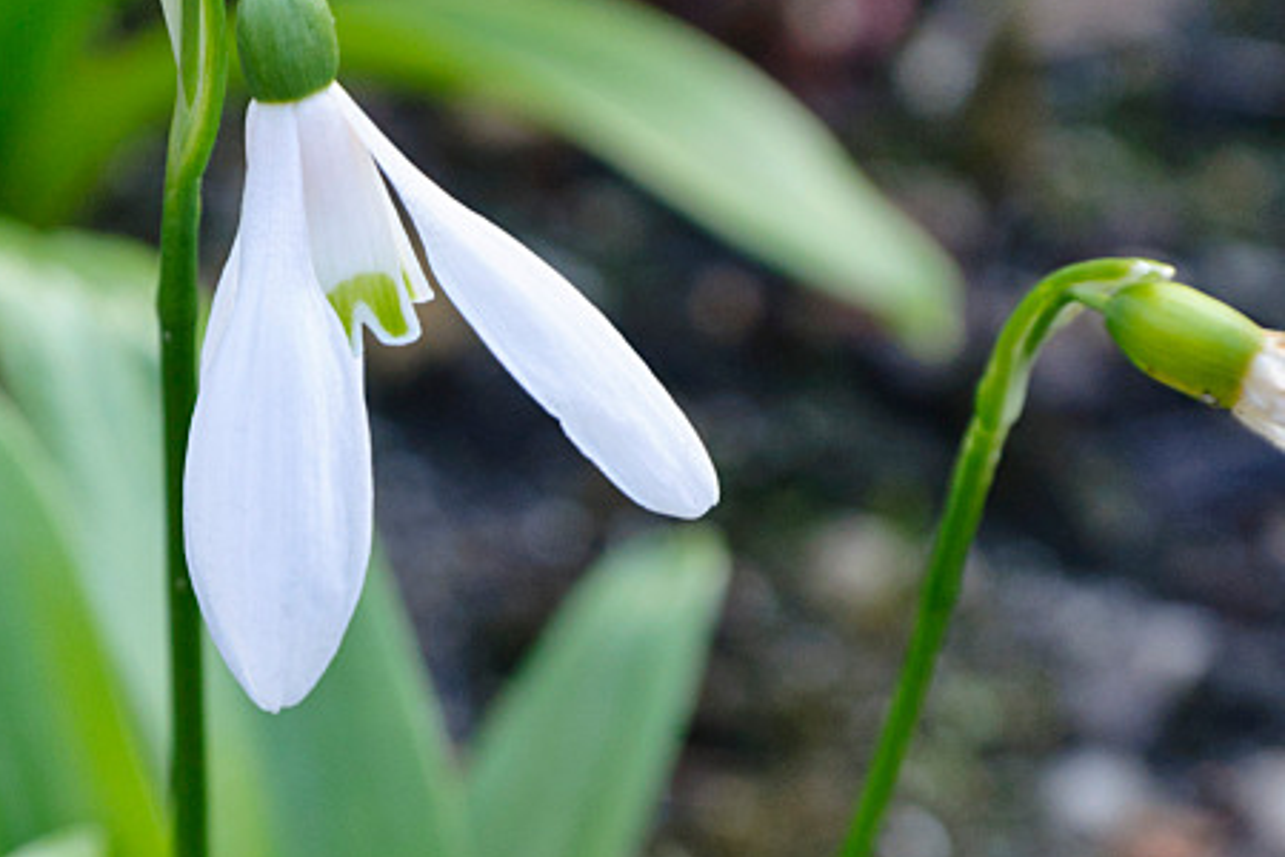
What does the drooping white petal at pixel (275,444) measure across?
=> 0.7 cm
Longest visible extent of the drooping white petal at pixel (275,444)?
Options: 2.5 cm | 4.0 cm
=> 2.5 cm
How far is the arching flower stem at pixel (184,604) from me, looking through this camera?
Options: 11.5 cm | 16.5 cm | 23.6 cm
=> 16.5 cm
